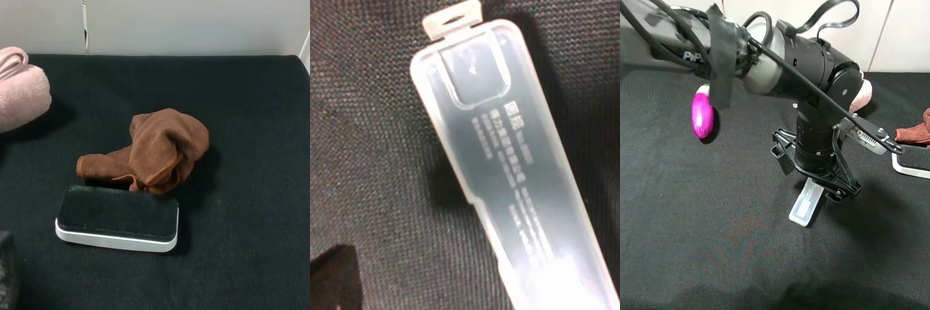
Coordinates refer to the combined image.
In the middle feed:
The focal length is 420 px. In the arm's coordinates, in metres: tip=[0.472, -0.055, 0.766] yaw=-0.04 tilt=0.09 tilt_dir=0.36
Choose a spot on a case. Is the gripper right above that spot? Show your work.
Case: at (513, 184)
Where the gripper would land: (524, 245)
Error right in the image ≈ -0.003 m
Error up in the image ≈ 0.022 m
Image right, in the arm's axes = (cos(yaw), sin(yaw)) = (cos(-0.04), sin(-0.04)) = (0.999, -0.040)
Image up, in the arm's axes = (-sin(yaw), cos(yaw)) = (0.040, 0.999)
Move = error right × image right + error up × image up = -0.003 × (0.999, -0.040) + 0.022 × (0.040, 0.999) = (-0.002, 0.022) m
New position = tip + move = (0.472, -0.055) + (-0.002, 0.022) = (0.470, -0.033) m
Distance to move = √((-0.002)² + 0.022²) = 0.022 m
Lined up (within 0.02 m)? 0.022 ≥ 0.02, so no
